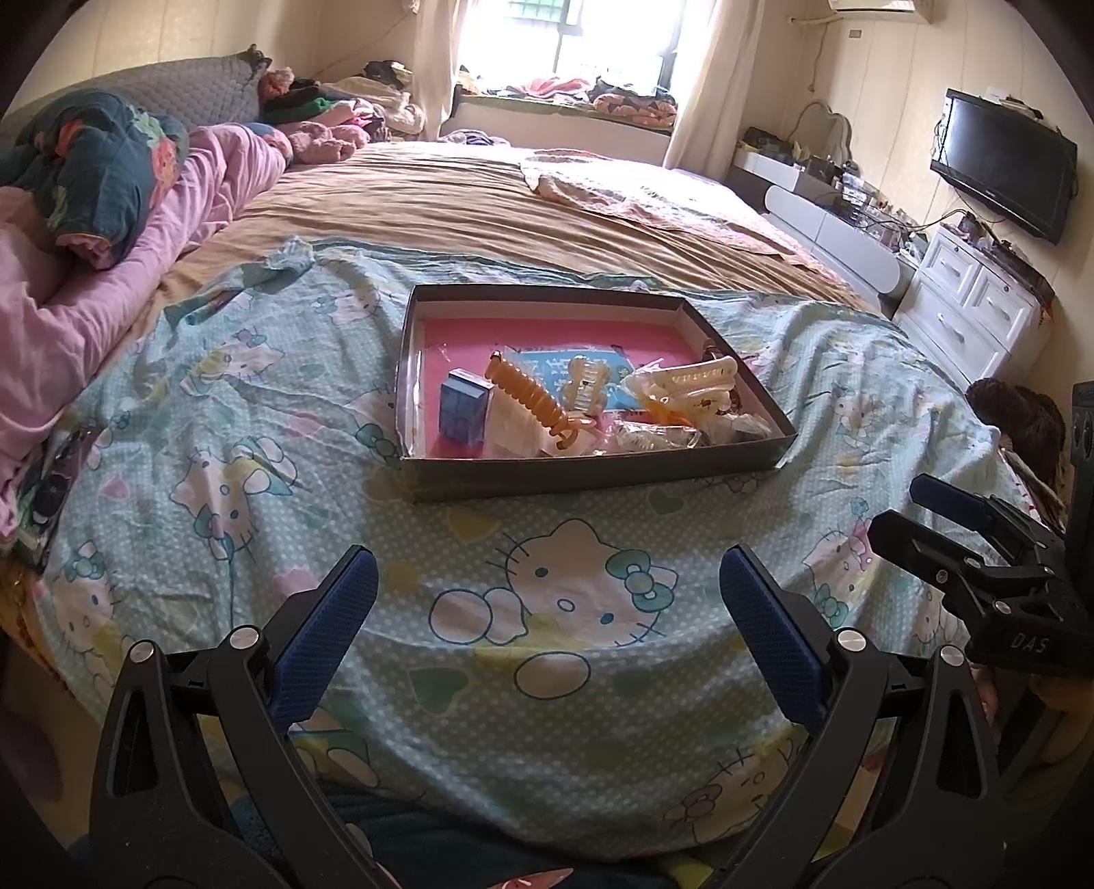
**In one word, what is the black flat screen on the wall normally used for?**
Watching

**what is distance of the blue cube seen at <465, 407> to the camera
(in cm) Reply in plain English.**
It's 26.9 centimeters away.

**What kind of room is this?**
A bedroom

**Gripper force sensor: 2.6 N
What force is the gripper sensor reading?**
2.6 N

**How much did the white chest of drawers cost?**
I can't tell from the photo

